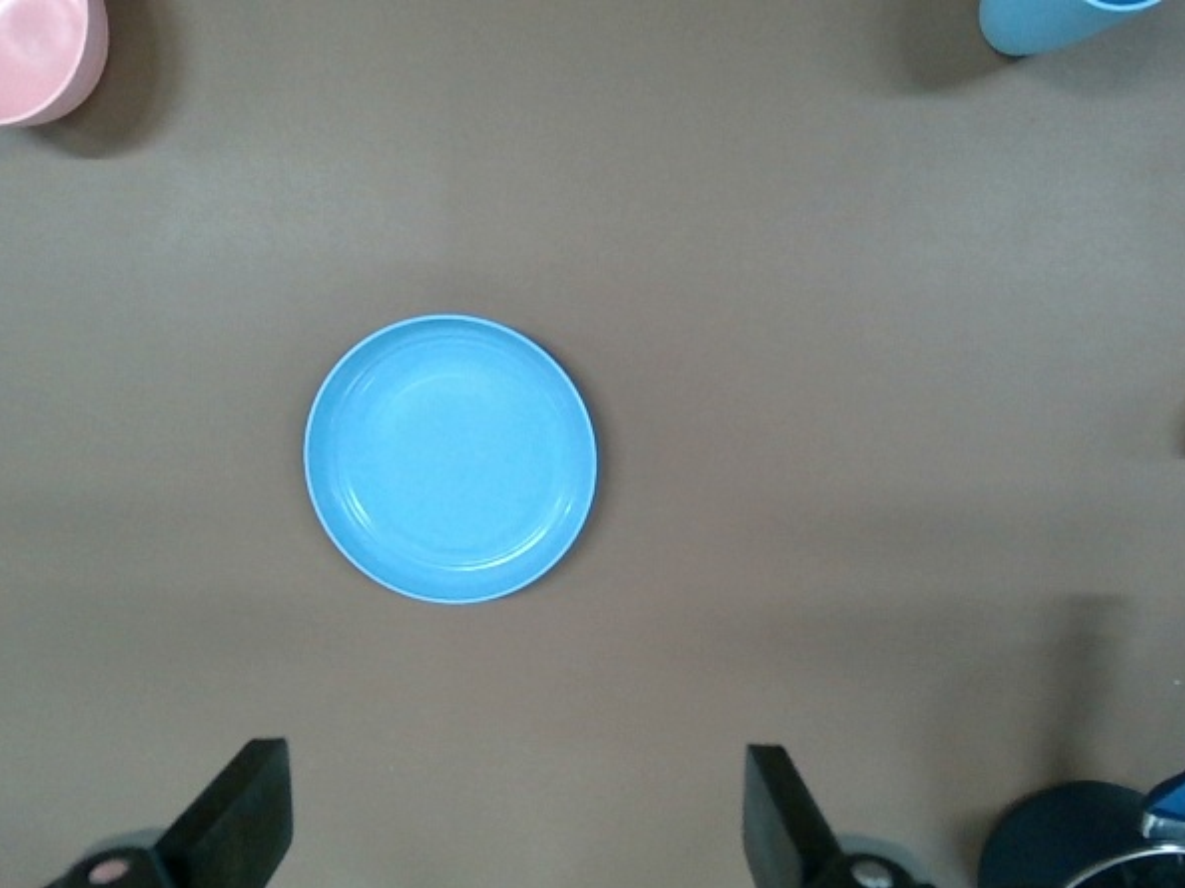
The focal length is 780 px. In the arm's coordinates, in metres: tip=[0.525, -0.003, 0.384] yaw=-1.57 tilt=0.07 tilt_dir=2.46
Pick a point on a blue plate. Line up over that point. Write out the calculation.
Blue plate: at (447, 434)
Where the gripper would land: (579, 474)
Gap right in the picture ≈ -0.092 m
Gap up in the picture ≈ 0.028 m
Picture right, in the arm's axes = (cos(yaw), sin(yaw)) = (cos(-1.57), sin(-1.57)) = (0.001, -1.000)
Picture up, in the arm's axes = (-sin(yaw), cos(yaw)) = (1.000, 0.001)
Move = gap right * picture right + gap up * picture up = -0.092 * (0.001, -1.000) + 0.028 * (1.000, 0.001) = (0.028, 0.092) m
Goal = tip + move = (0.525, -0.003) + (0.028, 0.092) = (0.553, 0.089) m
Distance to move = sqrt(0.028^2 + 0.092^2) = 0.096 m
Lined up to begin with (within 0.02 m)? 0.096 >= 0.02, so no
